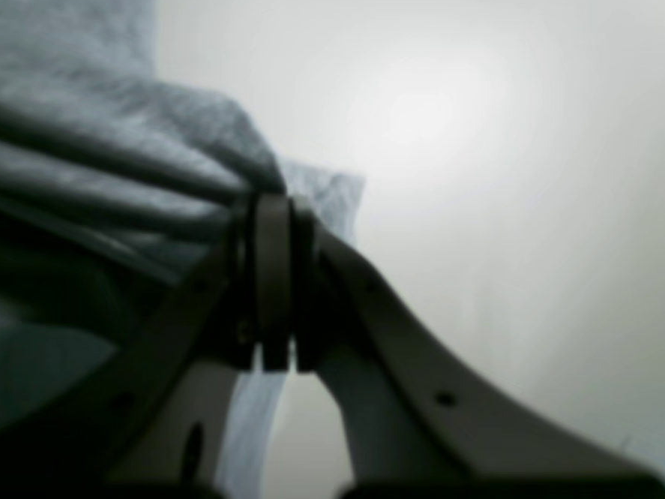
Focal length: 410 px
Is the spot at pixel (492, 269) in front of the spot at pixel (269, 304), as seen from the camera? (yes/no) -> No.
Camera distance of the spot at pixel (634, 97)? (in millimeters) Answer in a sentence. -> The depth is 314 mm.
Does the spot at pixel (363, 271) lie beyond 40 mm of the camera? (yes/no) -> Yes.
how far away is the spot at pixel (269, 304) from the spot at pixel (383, 11)
(in millimeters) Tell me briefly. -> Somewhere around 199 mm.
Tell which is farther away: the spot at pixel (505, 111) or the spot at pixel (383, 11). Answer in a sentence. -> The spot at pixel (505, 111) is deeper.
What's the camera depth reading for the spot at pixel (389, 428)? (in millimeters) Tell me briefly. -> Looks like 65 mm.
Please compute the straight-line distance between the spot at pixel (492, 269) and the spot at pixel (363, 271). (in millimeters) Tell me briefly. -> approx 198 mm
